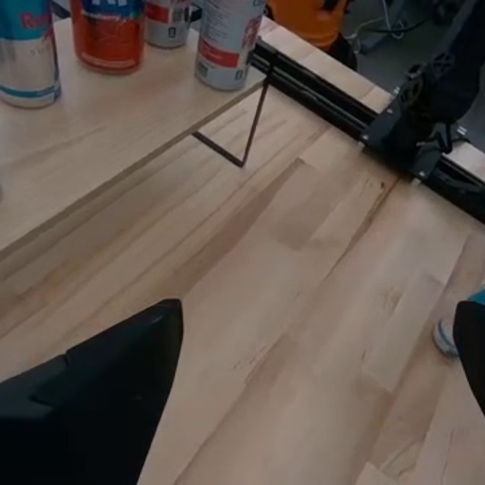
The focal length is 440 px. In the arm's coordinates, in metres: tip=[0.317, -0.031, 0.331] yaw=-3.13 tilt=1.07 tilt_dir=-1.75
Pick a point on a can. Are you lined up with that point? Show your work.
Can: at (15, 20)
Going straight down, the gripper lands: below the picture
Offset right in the picture ≈ -0.181 m
Offset up in the picture ≈ 0.271 m
Picture right, in the arm's axes = (cos(yaw), sin(yaw)) = (cos(-3.13), sin(-3.13)) = (-1.000, -0.012)
Picture up, in the arm's axes = (-sin(yaw), cos(yaw)) = (0.012, -1.000)
Move = offset right · picture right + offset up · picture up = -0.181 · (-1.000, -0.012) + 0.271 · (0.012, -1.000) = (0.184, -0.269) m
Target = tip + move = (0.317, -0.031) + (0.184, -0.269) = (0.501, -0.300) m
Distance to move = √(0.184² + (-0.269)²) = 0.326 m
Lined up (within 0.02 m)? 0.326 ≥ 0.02, so no
